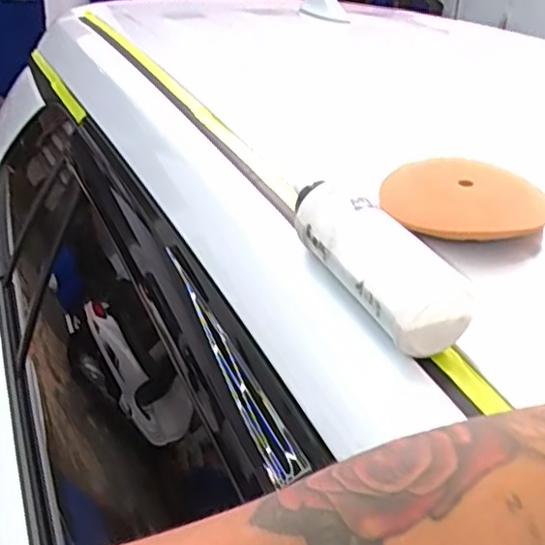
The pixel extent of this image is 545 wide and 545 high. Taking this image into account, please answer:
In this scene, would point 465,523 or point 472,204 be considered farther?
point 472,204

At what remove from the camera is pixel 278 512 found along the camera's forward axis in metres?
0.203

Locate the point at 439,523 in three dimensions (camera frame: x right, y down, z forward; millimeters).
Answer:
(53, 80, 199)

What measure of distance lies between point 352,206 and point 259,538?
0.295 metres

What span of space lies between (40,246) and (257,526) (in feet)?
3.565

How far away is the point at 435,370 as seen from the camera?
410 millimetres

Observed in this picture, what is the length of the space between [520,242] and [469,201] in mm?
60

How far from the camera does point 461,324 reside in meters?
0.406

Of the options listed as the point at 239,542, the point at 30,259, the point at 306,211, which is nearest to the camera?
the point at 239,542

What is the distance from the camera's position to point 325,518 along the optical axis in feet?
0.656

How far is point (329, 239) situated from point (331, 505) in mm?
266

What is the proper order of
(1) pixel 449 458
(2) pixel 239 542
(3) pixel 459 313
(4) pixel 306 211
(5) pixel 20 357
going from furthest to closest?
1. (5) pixel 20 357
2. (4) pixel 306 211
3. (3) pixel 459 313
4. (1) pixel 449 458
5. (2) pixel 239 542

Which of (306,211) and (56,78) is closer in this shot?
(306,211)

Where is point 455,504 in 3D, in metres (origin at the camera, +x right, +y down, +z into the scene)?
(0.059, 0.075, 0.203)

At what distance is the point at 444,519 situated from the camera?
20.0cm

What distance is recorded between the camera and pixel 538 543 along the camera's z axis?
0.204 m

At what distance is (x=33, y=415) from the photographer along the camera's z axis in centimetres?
106.9

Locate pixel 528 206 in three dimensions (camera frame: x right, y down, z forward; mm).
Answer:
(215, -55, 532)

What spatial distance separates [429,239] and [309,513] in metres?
0.373

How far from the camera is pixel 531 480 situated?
0.692ft

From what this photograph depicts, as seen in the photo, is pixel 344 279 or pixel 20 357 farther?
pixel 20 357

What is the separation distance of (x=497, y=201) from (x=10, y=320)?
3.368ft

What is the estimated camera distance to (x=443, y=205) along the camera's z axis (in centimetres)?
56.4
